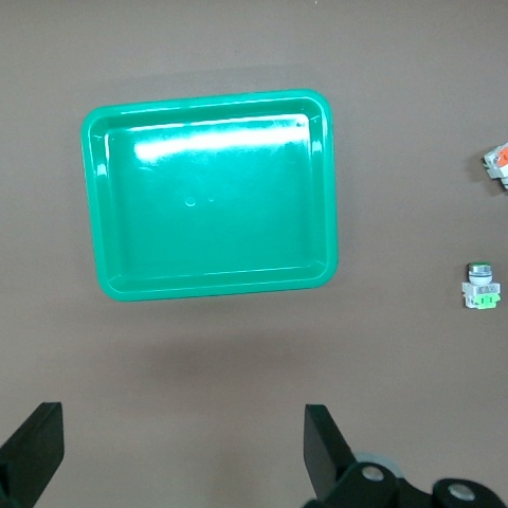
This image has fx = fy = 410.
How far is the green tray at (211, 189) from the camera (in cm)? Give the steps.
Real size: about 32.7 cm
Edge pixels: (89, 206), (334, 186)
Size in pixels = sqrt((334 - 89)^2 + (206 - 186)^2) = 246 px
Distance from the camera = focal length * real size / size in pixels = 410 * 32.7 / 246 = 54.5 cm
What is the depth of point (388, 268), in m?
0.583
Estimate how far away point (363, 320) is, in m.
0.594
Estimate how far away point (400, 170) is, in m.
0.564
